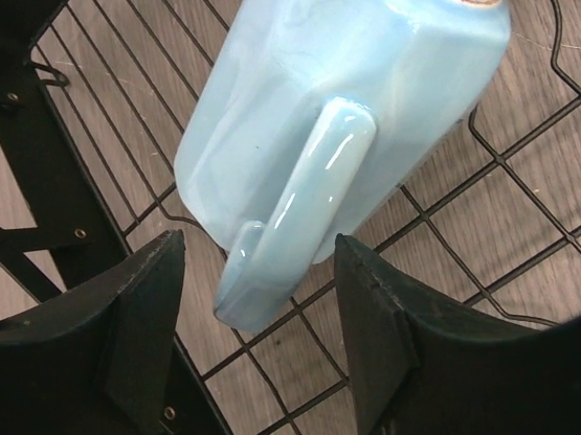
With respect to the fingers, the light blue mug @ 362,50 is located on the right.
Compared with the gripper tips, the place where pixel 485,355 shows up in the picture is lower.
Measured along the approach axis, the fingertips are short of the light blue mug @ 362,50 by 0.011 meters.
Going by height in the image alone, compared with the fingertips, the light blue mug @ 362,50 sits higher.
